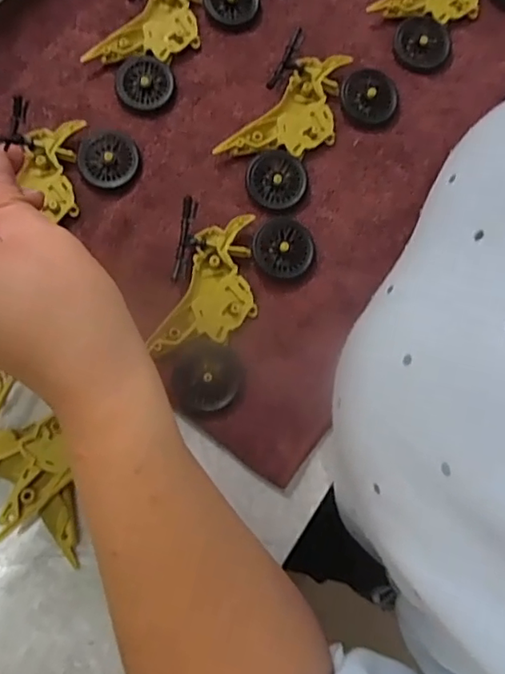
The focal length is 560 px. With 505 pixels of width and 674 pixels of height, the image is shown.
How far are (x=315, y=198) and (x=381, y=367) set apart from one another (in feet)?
0.444

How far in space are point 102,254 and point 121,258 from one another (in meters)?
0.012

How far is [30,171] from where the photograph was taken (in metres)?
0.325

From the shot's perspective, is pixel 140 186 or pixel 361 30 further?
pixel 361 30

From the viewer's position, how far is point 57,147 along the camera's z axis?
0.326m

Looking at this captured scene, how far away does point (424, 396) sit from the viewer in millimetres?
227

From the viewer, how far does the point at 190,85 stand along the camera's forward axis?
0.353 meters

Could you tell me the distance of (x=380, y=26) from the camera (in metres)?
0.372

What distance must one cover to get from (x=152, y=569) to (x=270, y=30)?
1.097 feet

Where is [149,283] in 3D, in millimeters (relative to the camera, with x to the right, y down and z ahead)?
(-61, -32, 324)

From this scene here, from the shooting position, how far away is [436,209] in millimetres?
274

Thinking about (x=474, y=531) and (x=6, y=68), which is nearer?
(x=474, y=531)

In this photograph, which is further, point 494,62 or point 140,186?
point 494,62

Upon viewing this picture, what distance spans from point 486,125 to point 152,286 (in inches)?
7.76

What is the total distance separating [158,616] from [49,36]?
0.347 m

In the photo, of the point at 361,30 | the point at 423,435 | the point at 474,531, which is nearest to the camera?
the point at 474,531

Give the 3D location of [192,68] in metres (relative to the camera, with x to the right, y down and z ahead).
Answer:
(-0.040, -0.179, 0.355)

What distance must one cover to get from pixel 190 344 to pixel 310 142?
14.9 cm

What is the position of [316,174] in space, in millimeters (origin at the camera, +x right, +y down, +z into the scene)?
(40, -104, 349)

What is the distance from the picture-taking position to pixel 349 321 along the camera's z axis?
33.0 centimetres

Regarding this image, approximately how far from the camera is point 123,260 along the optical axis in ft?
1.078

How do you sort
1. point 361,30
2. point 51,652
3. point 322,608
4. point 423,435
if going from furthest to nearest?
point 322,608
point 361,30
point 51,652
point 423,435

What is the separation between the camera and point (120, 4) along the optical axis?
0.359 metres
